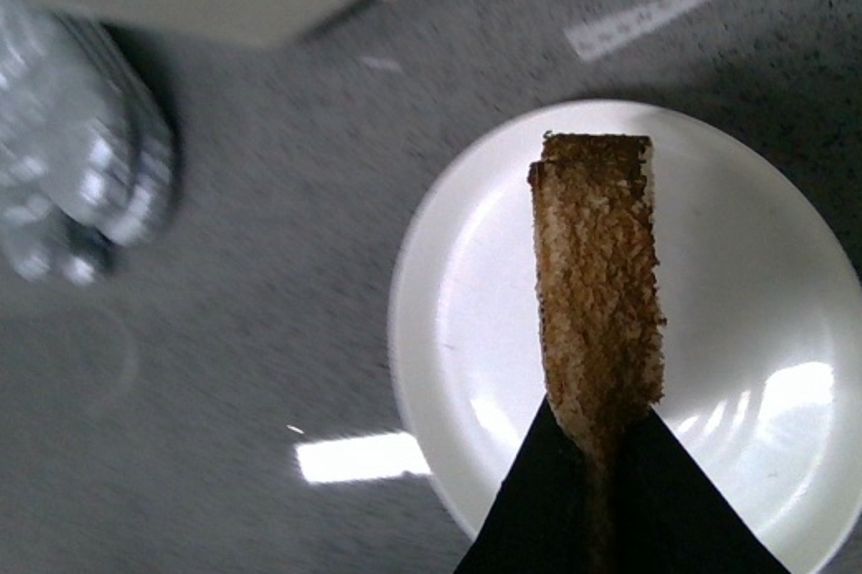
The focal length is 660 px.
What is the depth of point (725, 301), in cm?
22.1
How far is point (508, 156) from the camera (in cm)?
25.1
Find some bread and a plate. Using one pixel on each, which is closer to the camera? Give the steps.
Bread: pixel (591, 192), depth ~ 8.6 cm
Plate: pixel (771, 402), depth ~ 20.8 cm
Depths: 8.6 < 20.8
Closer: bread
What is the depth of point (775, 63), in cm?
21.1
